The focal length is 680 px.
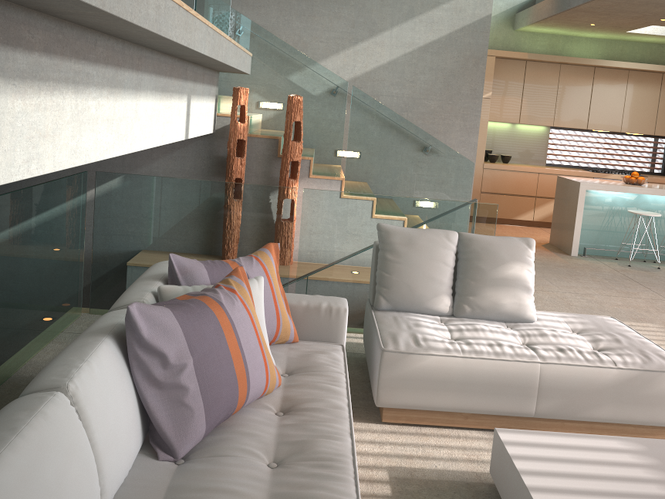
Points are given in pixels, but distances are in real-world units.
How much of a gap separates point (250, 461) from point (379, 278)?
6.15 ft

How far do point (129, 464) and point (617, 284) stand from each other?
5.96 metres

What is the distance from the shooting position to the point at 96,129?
9.94ft

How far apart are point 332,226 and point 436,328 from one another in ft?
3.93

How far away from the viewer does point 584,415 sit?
3.43 metres

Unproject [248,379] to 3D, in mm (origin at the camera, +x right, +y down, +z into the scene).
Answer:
(-300, 460, 2485)

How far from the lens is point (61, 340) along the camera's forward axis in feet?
13.8

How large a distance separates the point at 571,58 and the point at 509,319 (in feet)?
23.1

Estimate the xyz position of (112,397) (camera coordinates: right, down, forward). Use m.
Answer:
(-0.65, 0.43, 2.06)

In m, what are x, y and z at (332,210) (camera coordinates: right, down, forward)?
(0.00, -0.27, 4.60)

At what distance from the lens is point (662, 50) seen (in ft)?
33.9

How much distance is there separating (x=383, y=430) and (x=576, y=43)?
8745 mm

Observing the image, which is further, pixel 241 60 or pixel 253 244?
pixel 241 60

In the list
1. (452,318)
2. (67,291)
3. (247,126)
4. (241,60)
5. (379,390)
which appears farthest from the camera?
(247,126)

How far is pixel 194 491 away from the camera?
205cm

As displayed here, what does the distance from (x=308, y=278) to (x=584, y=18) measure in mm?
6049

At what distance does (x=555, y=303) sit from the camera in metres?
6.02

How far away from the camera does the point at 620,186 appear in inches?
318

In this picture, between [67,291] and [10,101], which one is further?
[67,291]

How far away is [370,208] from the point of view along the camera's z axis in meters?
4.61

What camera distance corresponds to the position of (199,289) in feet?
9.09

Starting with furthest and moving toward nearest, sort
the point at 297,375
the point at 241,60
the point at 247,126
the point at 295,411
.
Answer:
the point at 247,126 → the point at 241,60 → the point at 297,375 → the point at 295,411

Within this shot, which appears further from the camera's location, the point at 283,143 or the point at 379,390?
the point at 283,143
